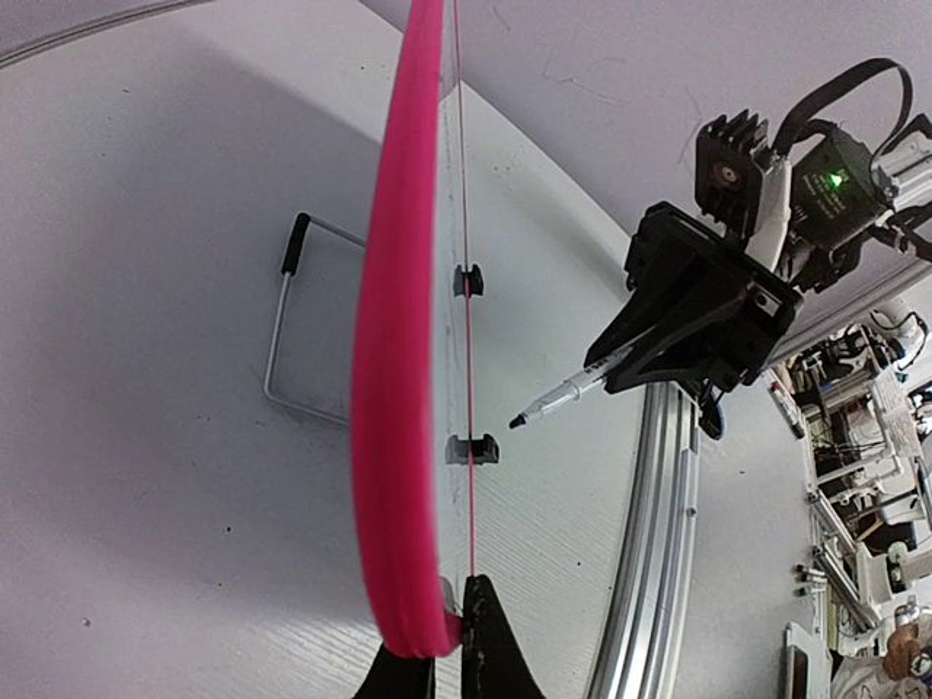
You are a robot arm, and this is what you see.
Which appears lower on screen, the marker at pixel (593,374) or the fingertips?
the fingertips
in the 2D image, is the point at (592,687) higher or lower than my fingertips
lower
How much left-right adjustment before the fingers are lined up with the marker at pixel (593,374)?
right 61 millimetres
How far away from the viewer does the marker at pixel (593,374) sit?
about 212 millimetres
